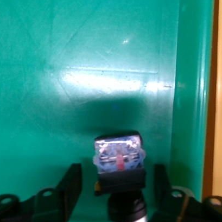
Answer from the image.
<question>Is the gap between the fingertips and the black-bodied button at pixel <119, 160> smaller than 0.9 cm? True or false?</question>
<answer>False</answer>
